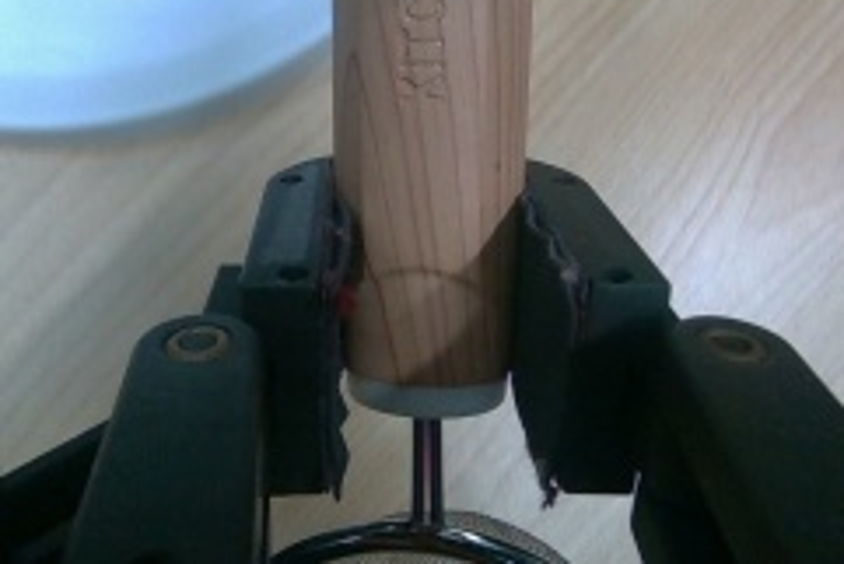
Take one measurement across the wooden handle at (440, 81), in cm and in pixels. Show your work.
True span ~ 2.3 cm
Opposite edges: (337, 80), (526, 83)
Apparent span = sqrt((526 - 337)**2 + (83 - 80)**2) = 189 px
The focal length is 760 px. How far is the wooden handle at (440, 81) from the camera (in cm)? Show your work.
Depth = focal length * true span / apparent span = 760 * 2.3 / 189 = 9.2 cm
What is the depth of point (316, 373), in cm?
7.6
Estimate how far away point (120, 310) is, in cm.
17.1
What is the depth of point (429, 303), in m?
0.089
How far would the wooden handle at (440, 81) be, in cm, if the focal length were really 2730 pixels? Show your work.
Depth = focal length * true span / apparent span = 2730 * 2.3 / 189 = 33.2 cm
